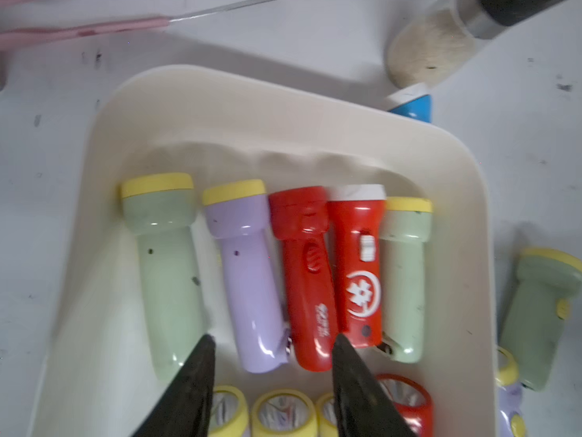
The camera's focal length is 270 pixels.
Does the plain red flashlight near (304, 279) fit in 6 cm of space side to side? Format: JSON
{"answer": true}
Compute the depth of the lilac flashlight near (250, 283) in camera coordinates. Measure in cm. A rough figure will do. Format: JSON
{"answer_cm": 18}
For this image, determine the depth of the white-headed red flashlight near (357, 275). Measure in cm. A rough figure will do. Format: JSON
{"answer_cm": 20}
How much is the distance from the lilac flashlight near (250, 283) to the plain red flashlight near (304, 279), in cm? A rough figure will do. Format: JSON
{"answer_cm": 4}
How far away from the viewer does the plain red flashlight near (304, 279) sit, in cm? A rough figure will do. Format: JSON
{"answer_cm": 18}
